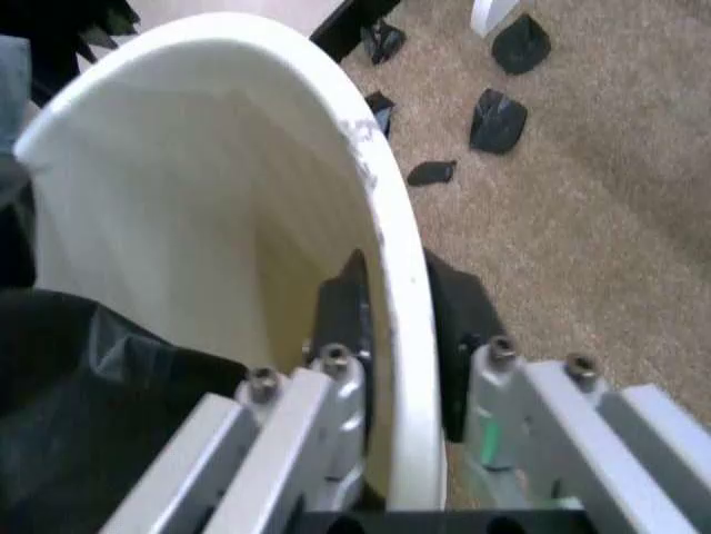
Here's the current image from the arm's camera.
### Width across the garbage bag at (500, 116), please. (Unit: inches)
2.1 inches, roughly.

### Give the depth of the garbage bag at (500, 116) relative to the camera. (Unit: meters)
Roughly 0.397 meters.

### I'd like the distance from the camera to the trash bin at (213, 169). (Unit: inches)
Close to 6.9 inches.

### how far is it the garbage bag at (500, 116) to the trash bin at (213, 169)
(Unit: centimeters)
I'd say 33.3 centimeters.

